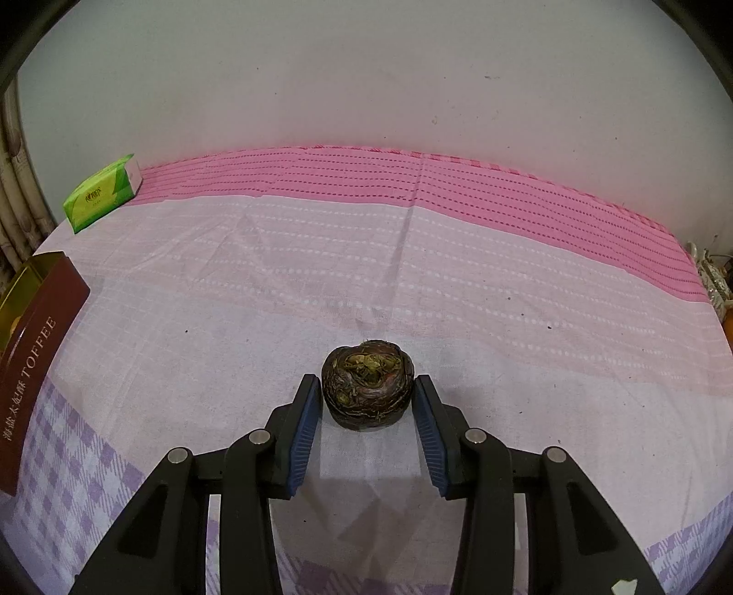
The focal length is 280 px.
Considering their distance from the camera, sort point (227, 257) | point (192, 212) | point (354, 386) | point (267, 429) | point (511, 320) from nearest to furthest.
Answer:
point (267, 429) → point (354, 386) → point (511, 320) → point (227, 257) → point (192, 212)

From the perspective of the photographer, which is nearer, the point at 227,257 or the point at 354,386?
the point at 354,386

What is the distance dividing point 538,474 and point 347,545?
7.5 cm

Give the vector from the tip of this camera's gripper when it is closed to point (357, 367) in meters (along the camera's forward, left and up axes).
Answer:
(-0.018, 0.004, 0.014)

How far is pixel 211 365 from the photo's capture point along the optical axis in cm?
13.4

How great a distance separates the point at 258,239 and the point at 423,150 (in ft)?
0.81

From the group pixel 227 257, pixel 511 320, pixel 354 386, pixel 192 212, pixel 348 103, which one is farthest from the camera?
pixel 348 103

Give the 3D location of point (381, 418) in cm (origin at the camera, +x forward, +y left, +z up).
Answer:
(10.7, -0.7, -4.3)

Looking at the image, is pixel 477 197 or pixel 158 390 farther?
pixel 477 197

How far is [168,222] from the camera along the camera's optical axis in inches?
9.06

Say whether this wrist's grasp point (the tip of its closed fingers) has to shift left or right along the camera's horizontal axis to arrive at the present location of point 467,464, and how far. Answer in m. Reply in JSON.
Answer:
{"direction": "right", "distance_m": 0.028}

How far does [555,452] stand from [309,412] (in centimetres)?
8.4

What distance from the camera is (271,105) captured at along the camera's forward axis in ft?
0.96

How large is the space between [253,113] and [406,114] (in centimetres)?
21.3

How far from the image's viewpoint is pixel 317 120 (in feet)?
1.00

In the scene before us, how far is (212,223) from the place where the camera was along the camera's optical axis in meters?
0.22

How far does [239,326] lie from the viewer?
0.494 ft

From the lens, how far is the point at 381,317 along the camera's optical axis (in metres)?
0.15

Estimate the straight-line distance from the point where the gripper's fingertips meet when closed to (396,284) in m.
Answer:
0.07

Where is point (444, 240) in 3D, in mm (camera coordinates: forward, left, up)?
(201, -59, 53)

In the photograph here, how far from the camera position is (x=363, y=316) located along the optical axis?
0.15 m

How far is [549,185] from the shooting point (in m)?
0.28

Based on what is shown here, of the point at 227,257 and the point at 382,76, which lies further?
the point at 382,76

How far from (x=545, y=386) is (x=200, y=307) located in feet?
0.69

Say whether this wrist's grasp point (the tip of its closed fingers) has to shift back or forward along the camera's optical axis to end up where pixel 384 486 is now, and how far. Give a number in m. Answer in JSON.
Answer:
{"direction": "back", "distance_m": 0.030}

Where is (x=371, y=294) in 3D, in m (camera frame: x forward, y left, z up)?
(0.165, -0.004, 0.010)

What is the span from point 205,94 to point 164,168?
6.23 inches
